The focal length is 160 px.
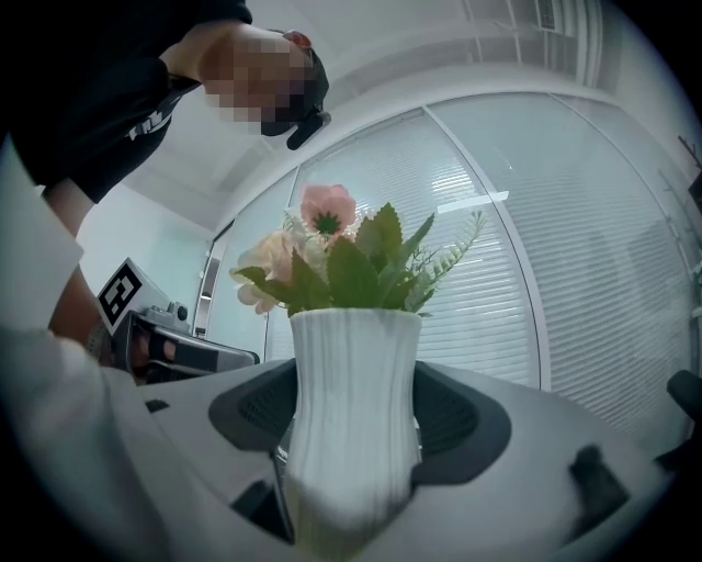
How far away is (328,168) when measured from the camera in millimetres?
1032

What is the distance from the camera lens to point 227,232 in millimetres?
1966

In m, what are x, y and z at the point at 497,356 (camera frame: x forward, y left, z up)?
(0.351, -0.405, -0.213)

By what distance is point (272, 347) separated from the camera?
2.465ft

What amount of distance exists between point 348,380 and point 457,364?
49.9 cm

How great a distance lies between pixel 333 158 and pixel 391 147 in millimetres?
450

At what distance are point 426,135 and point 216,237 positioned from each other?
284.6cm

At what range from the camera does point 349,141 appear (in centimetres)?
106.0

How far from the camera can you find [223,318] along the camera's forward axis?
1124 millimetres

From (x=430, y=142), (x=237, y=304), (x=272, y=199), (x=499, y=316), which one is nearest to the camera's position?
(x=499, y=316)

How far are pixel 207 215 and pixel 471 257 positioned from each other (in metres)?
3.467

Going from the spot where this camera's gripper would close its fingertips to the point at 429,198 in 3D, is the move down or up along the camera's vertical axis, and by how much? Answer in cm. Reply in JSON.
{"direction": "up", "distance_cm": 38.6}

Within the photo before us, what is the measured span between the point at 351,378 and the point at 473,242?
597mm

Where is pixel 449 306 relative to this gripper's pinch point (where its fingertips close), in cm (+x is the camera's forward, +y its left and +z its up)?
(35.6, -30.3, -2.8)

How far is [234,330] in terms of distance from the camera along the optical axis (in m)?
0.987

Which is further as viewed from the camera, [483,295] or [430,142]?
[430,142]

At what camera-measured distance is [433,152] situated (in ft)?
2.120

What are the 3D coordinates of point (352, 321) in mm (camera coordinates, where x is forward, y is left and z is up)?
(66, 0, -17)

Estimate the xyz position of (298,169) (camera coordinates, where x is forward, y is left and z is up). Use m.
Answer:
(1.231, 0.460, 0.950)

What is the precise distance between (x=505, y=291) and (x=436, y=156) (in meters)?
0.674

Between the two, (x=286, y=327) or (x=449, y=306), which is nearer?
(x=449, y=306)

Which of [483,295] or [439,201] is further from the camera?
[439,201]

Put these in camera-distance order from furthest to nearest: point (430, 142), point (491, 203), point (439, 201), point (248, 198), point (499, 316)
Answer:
point (248, 198) → point (430, 142) → point (439, 201) → point (491, 203) → point (499, 316)

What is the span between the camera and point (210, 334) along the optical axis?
47.64 inches

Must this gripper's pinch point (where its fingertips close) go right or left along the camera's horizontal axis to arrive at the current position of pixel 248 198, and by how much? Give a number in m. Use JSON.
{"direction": "left", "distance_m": 1.250}

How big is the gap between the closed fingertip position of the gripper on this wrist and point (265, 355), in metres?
0.852

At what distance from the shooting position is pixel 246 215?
1517 mm
